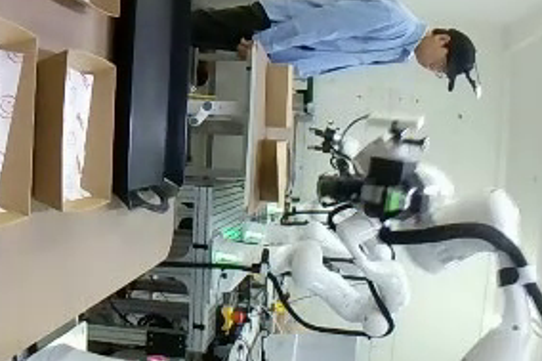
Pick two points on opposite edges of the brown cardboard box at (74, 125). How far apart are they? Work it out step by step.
Real size ≈ 15.6 cm
Edge pixels: (71, 211), (77, 50)
Size in the image = √((77 - 71)² + (211 - 50)²) = 161 px
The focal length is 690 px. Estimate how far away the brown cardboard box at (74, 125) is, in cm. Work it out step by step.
Distance from the camera = focal length × real size / size in the image = 690 × 15.6 / 161 = 66.9 cm
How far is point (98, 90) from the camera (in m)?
0.708
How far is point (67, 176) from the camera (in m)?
0.659
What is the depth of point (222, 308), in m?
2.703
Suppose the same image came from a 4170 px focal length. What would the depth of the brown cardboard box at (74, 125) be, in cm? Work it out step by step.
Distance from the camera = focal length × real size / size in the image = 4170 × 15.6 / 161 = 404.0 cm
